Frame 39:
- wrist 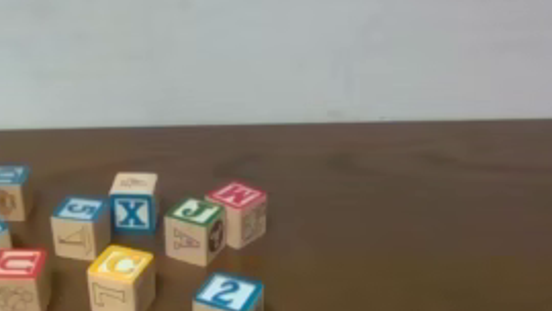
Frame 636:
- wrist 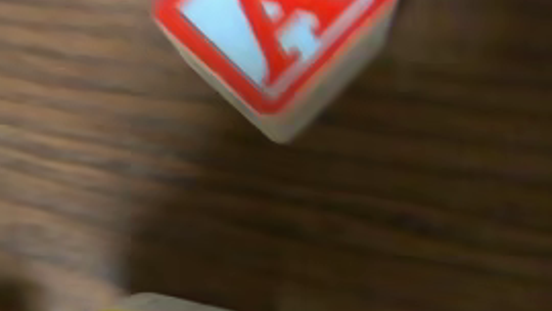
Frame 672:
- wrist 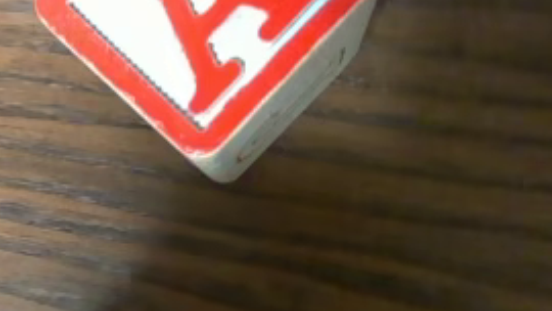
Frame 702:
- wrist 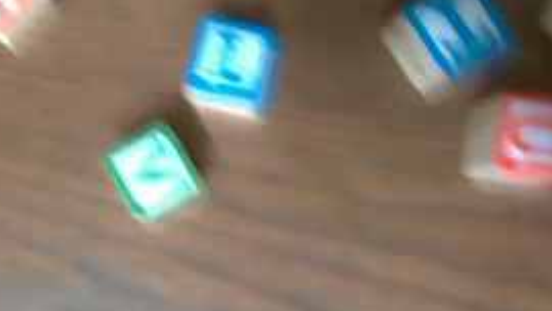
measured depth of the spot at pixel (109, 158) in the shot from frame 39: 55 centimeters
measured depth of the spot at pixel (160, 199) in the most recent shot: 26 centimeters
